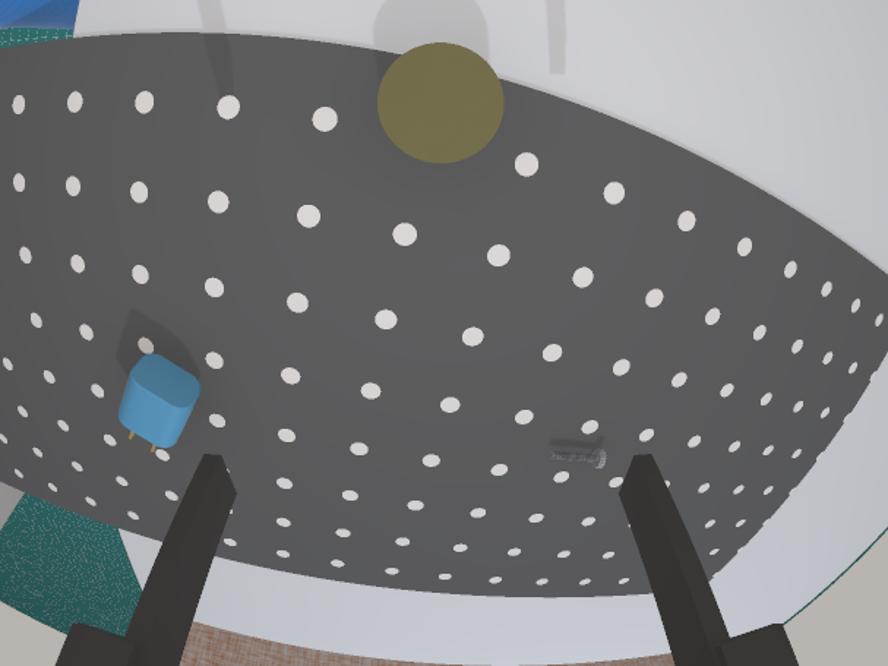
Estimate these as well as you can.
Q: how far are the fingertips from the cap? 0.10 m
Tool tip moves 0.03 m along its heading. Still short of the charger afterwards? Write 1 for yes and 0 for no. 1
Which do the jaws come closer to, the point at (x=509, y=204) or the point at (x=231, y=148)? the point at (x=509, y=204)
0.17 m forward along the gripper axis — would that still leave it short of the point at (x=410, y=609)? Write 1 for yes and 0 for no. 0
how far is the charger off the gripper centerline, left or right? left by 0.11 m
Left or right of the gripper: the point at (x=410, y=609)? left
